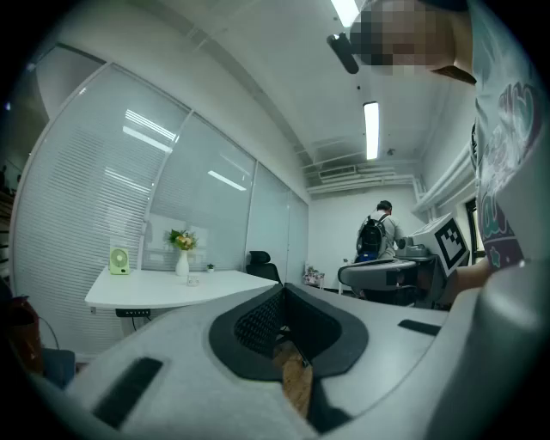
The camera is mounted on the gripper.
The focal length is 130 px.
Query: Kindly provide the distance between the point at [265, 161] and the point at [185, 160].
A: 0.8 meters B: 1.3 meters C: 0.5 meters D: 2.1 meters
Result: B
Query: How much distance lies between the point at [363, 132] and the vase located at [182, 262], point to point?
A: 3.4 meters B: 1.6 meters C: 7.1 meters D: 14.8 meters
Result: A
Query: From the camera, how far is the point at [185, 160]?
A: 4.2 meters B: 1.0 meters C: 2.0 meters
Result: B
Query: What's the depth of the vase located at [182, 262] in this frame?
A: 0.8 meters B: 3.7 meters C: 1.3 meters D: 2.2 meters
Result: A
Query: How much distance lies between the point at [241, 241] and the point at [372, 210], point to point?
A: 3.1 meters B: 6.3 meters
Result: A
